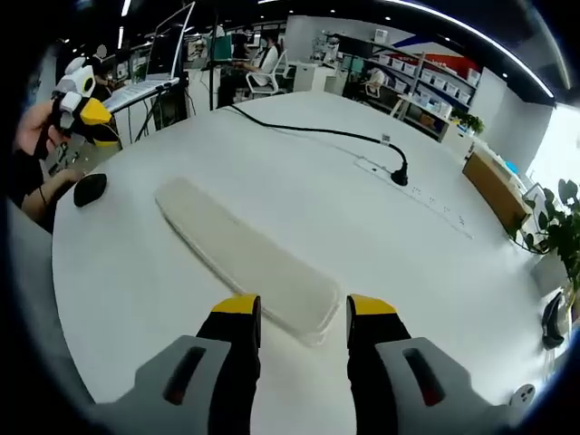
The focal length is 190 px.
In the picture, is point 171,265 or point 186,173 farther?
point 186,173

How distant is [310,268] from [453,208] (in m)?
0.356

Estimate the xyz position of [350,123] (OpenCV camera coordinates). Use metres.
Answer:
(0.155, -0.272, 0.530)

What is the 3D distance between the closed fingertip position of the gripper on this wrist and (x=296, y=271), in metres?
0.055

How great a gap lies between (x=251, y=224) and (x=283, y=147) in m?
0.199

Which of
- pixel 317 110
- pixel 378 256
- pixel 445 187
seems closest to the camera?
pixel 378 256

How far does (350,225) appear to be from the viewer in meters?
0.246

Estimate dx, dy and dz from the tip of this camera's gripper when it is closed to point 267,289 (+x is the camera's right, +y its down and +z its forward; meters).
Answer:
(-0.040, 0.015, 0.035)

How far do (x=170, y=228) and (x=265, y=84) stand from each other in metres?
2.289

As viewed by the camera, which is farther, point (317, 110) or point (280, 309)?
point (317, 110)

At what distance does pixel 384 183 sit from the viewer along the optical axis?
0.328 m

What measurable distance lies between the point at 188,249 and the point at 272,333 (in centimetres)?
12.5

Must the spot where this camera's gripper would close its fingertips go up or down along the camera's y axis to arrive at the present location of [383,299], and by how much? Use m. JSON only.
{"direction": "down", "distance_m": 0.039}

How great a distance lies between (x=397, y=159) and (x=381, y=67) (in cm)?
535.1

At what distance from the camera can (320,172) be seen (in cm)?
31.6

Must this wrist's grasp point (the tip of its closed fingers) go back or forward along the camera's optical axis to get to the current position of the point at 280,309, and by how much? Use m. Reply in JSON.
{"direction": "forward", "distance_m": 0.024}

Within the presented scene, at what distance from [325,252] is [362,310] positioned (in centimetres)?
12.7

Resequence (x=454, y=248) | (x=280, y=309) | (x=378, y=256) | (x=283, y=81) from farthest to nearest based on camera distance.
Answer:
(x=283, y=81) → (x=454, y=248) → (x=378, y=256) → (x=280, y=309)

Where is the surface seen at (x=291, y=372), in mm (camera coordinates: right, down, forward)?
(-7, 136, 120)

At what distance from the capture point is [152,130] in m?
1.388

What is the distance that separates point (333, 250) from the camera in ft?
0.706

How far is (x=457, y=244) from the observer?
0.820 feet

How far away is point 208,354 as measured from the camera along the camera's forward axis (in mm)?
49

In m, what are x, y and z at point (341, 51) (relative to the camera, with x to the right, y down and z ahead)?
(0.821, -3.183, 2.728)

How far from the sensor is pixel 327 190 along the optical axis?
11.25 inches

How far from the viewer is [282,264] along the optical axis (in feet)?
0.603

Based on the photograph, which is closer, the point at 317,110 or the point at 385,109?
the point at 317,110
